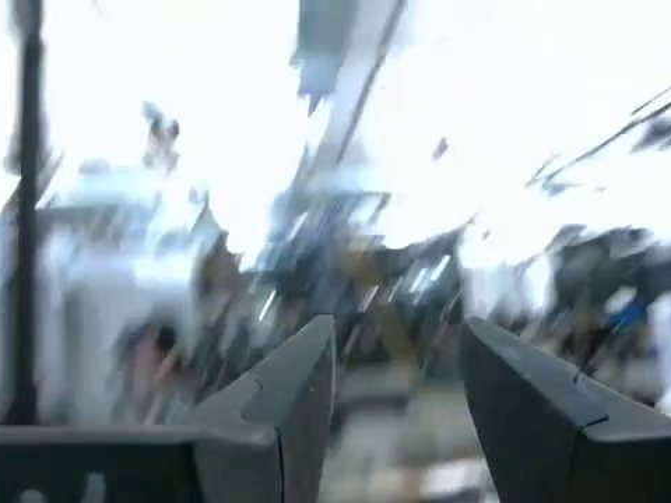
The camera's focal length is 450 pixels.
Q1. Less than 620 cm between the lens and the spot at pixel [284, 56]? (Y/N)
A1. Y

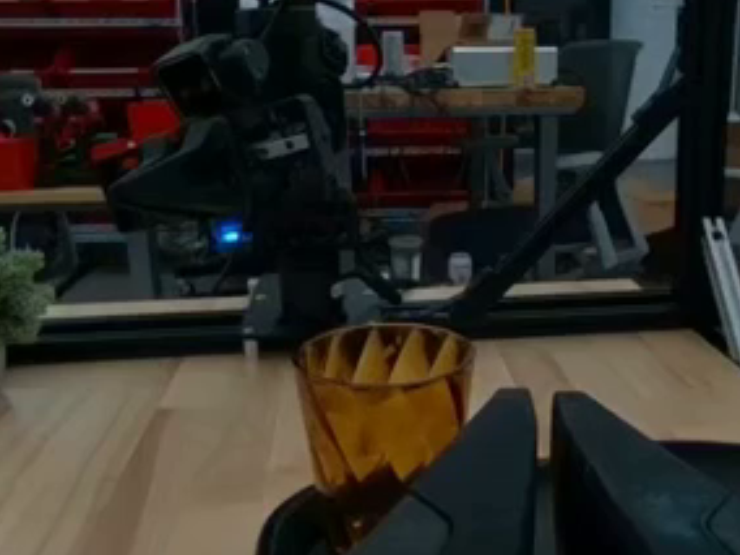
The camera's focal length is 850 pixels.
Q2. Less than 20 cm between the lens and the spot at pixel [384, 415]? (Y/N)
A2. N

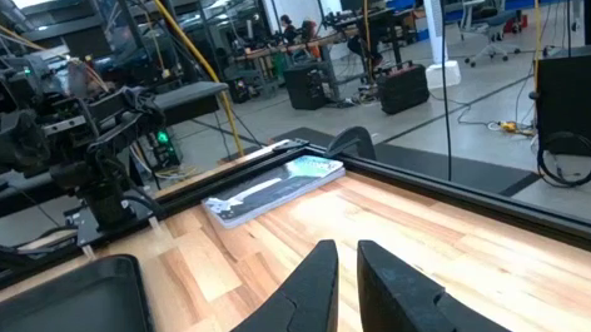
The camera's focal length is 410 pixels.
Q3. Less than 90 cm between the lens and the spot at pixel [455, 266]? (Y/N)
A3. Y

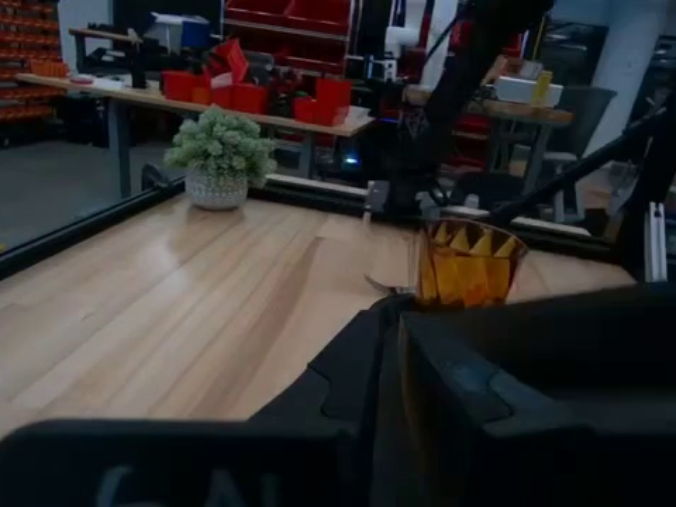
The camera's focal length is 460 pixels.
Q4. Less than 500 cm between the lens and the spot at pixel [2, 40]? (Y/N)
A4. Y

